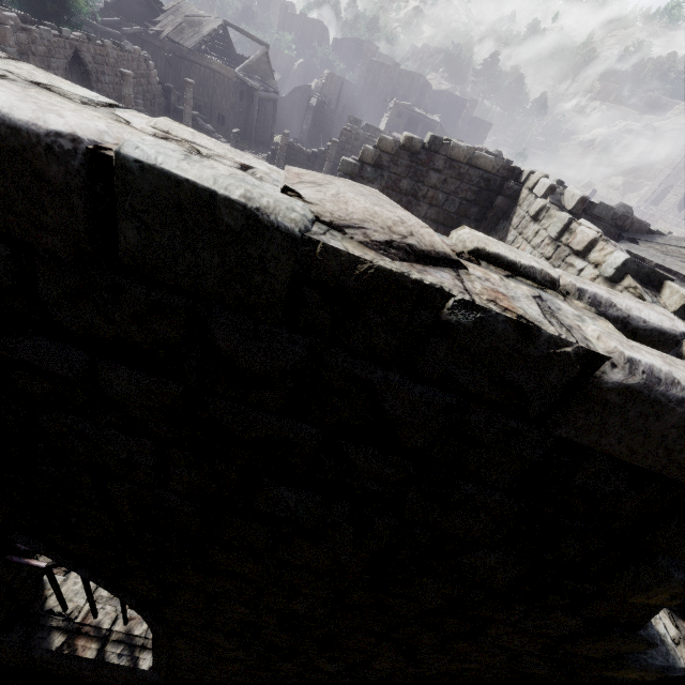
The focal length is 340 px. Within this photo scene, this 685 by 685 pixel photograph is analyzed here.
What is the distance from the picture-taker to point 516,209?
29.1ft

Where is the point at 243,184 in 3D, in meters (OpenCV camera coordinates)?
(-0.28, -0.44, 0.96)

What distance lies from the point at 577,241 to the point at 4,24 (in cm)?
2087

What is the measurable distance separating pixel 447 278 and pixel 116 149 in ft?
3.27

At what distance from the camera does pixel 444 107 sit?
213 ft

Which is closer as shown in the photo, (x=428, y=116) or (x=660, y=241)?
(x=660, y=241)

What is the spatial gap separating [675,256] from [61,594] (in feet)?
46.6

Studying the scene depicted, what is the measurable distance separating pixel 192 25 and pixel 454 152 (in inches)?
1464

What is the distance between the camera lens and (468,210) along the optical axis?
9.84 metres

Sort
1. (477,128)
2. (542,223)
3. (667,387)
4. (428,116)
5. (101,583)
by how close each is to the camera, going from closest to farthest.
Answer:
(667,387) → (101,583) → (542,223) → (428,116) → (477,128)

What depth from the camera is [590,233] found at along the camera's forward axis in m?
5.86

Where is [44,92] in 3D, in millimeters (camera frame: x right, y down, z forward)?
(-988, -828, 1135)

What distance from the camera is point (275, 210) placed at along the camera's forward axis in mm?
937

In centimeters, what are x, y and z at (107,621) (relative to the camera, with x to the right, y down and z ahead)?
(-293, 348, 427)

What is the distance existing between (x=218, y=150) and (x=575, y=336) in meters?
1.47

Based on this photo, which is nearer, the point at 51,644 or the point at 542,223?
the point at 51,644

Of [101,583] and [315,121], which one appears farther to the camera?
[315,121]

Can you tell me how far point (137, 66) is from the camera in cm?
2128

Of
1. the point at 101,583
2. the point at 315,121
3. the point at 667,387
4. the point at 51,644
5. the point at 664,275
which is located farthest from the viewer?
the point at 315,121

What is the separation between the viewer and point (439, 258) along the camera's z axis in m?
1.16

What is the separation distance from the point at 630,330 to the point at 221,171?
69.8 inches

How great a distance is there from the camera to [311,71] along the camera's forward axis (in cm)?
5941

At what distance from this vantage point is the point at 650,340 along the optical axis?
5.05ft
